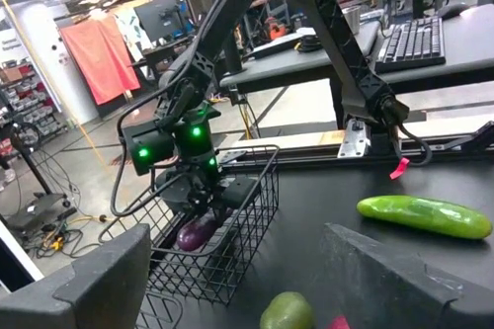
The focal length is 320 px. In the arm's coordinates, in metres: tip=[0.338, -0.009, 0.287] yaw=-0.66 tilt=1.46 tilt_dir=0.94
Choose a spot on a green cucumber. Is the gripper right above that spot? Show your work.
Green cucumber: at (444, 217)
Spot straight below the gripper: below the image
Offset right in the image ≈ 0.250 m
Offset up in the image ≈ 0.274 m
Image right, in the arm's axes = (cos(yaw), sin(yaw)) = (cos(-0.66), sin(-0.66)) = (0.790, -0.613)
Image up, in the arm's axes = (-sin(yaw), cos(yaw)) = (0.613, 0.790)
Move = offset right × image right + offset up × image up = 0.250 × (0.790, -0.613) + 0.274 × (0.613, 0.790) = (0.365, 0.063) m
Target = tip + move = (0.338, -0.009) + (0.365, 0.063) = (0.703, 0.054) m
Distance to move = √(0.365² + 0.063²) = 0.370 m
Lined up (within 0.02 m)? 0.370 ≥ 0.02, so no
